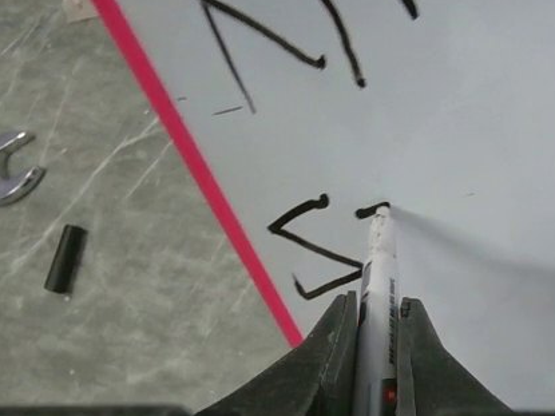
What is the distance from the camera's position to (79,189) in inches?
15.89

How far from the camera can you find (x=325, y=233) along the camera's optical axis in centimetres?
19.5

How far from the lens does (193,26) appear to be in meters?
0.163

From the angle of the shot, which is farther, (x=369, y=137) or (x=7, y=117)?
(x=7, y=117)

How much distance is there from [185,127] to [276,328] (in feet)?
0.561

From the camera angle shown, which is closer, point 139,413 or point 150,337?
point 139,413

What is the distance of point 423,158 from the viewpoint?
17.4 cm

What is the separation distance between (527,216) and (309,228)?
7.2 cm

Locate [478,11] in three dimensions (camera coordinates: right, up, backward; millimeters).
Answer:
(53, 52, -148)

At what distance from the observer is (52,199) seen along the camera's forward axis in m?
0.410

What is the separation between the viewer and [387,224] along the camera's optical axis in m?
0.177

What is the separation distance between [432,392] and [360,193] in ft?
0.352

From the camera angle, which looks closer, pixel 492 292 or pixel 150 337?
pixel 492 292

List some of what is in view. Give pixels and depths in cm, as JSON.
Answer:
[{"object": "marker", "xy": [377, 281], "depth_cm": 14.5}]

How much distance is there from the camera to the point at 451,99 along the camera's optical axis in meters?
0.163

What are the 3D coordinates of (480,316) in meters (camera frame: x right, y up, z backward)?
(0.076, -0.041, -0.207)

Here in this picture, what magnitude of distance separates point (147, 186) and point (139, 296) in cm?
6.8

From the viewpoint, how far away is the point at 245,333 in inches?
13.00
